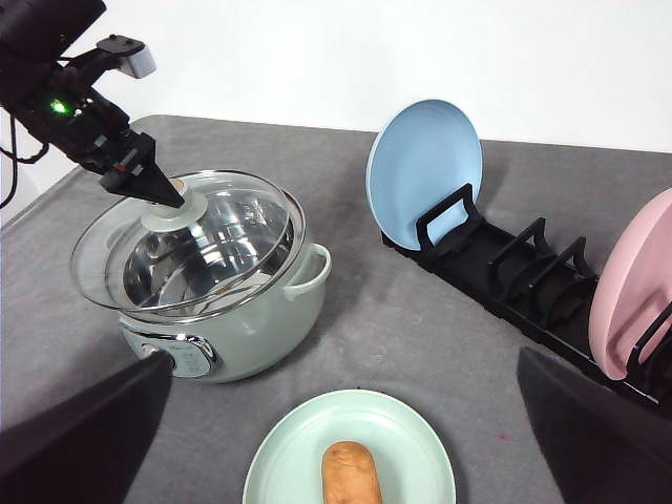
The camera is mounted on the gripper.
Which is closer to where the photo was taken from, pixel 213,471 or pixel 544,37?
Pixel 213,471, it seems.

Which is closer to where the photo was taken from, pixel 235,67 or pixel 422,277?
Pixel 422,277, it seems.

Which is closer to where the photo was taken from, pixel 582,477 or pixel 109,129?
Pixel 582,477, it seems.

Range to pixel 629,172 (millimeters)?
Looks like 733 millimetres.

